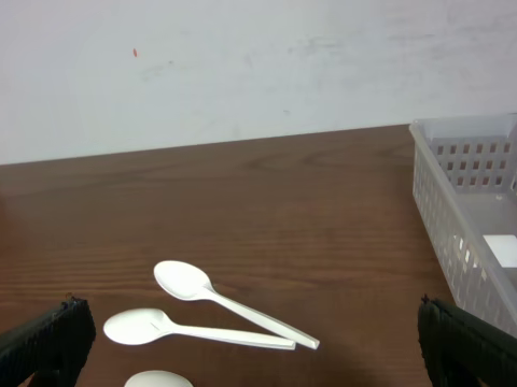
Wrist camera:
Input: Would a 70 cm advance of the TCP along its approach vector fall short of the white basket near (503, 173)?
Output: no
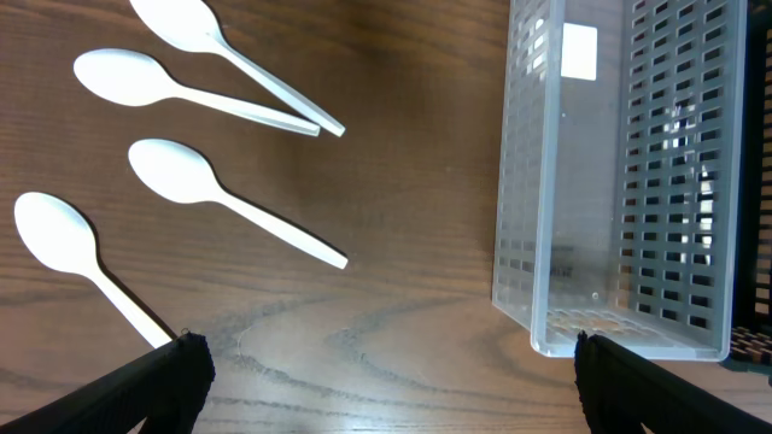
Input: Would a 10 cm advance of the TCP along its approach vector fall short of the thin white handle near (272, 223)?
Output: yes
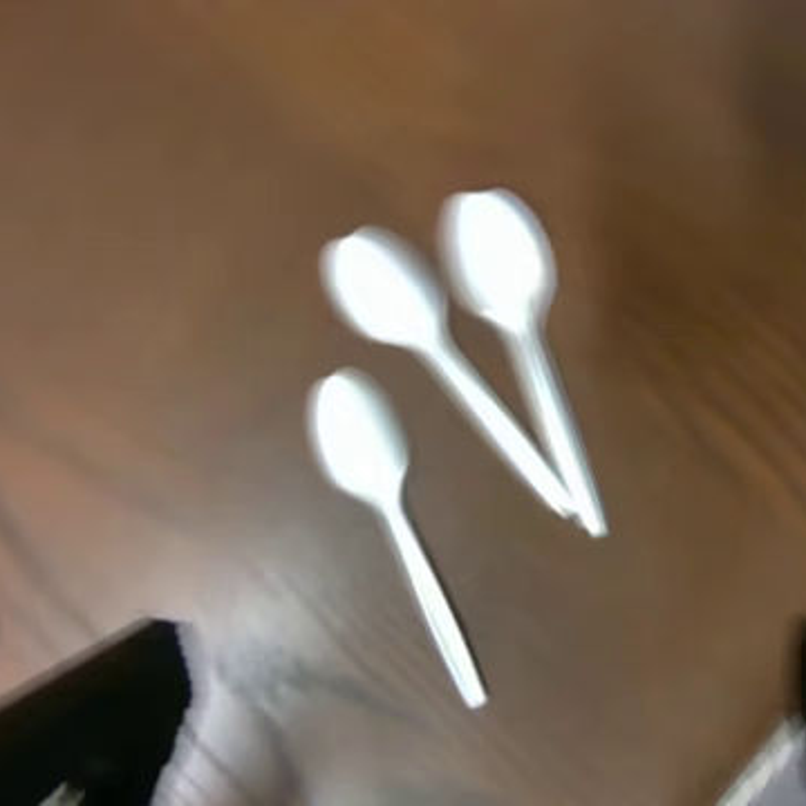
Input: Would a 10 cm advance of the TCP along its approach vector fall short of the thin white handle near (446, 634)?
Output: yes
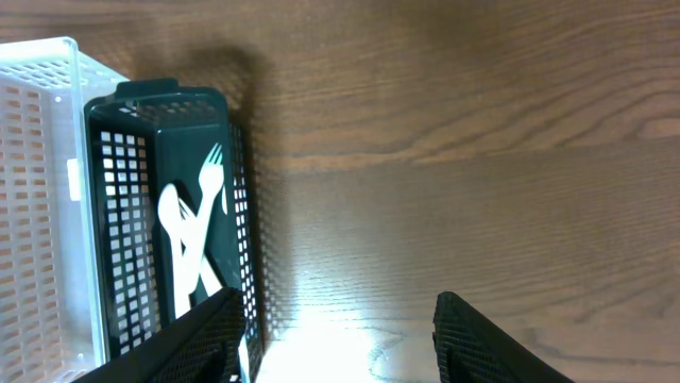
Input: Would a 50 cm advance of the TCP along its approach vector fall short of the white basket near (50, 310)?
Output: no
